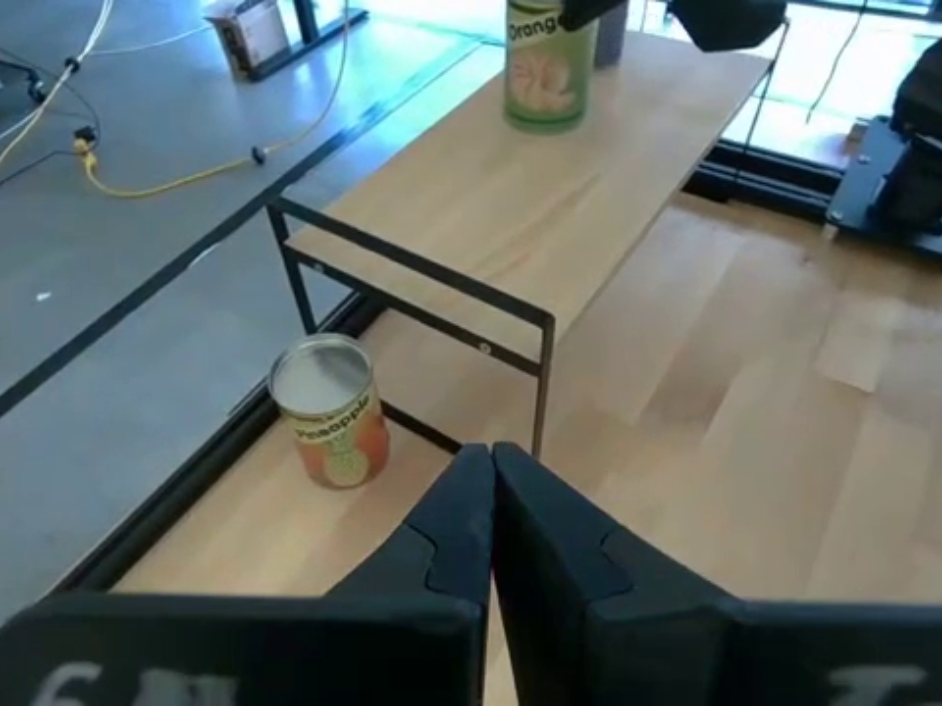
[request] In normalised coordinates running from -1 at the left edge to +1 at the right edge, is the orange can at x=322, y=383's horizontal coordinate negative or positive?
[reply] negative
[request] Which side of the orange can at x=322, y=383 is the green-labelled can at x=548, y=50 on, left or right?
[reply] right
